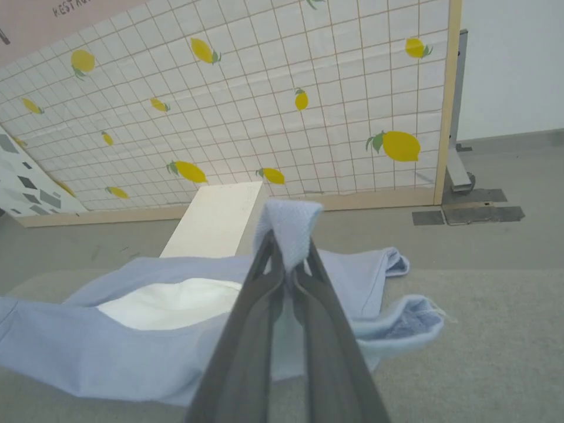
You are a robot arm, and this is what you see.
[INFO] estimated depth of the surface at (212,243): 67.1 centimetres
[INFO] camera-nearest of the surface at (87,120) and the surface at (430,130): the surface at (430,130)
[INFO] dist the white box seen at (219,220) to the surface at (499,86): 72.6 centimetres
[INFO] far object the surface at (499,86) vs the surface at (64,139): the surface at (64,139)
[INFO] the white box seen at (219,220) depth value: 72.0 centimetres
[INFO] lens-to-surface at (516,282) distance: 23.8 centimetres
